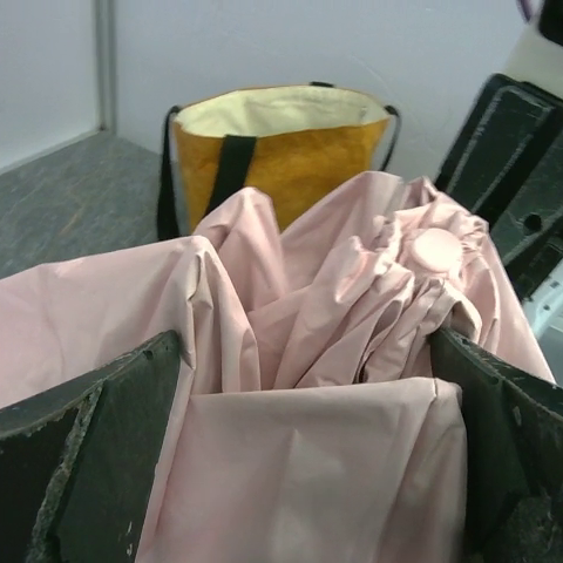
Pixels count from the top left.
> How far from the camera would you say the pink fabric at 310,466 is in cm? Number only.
12
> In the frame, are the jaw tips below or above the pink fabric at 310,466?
above
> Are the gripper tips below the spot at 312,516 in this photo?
no
